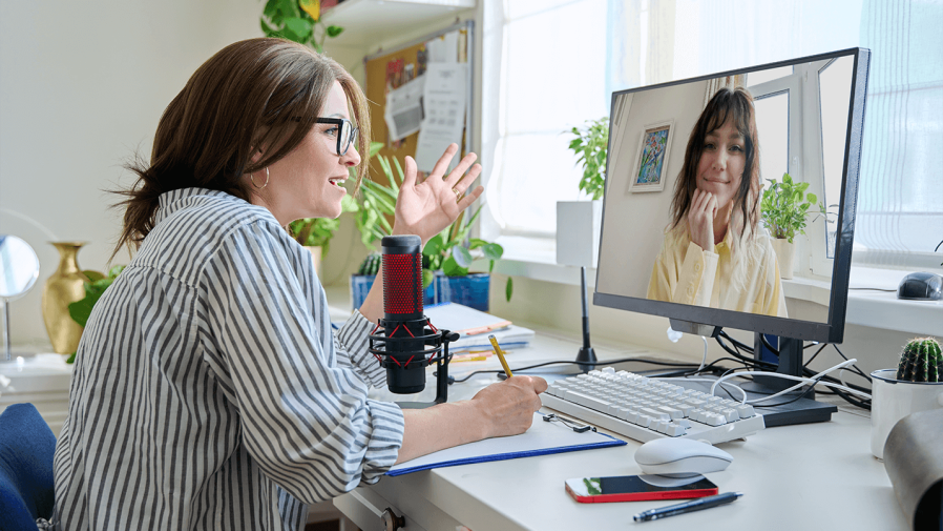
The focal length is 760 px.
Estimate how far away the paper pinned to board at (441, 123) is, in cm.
240.2
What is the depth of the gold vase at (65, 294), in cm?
206.2
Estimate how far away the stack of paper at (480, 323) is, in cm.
164.0
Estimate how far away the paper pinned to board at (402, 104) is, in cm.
259.2
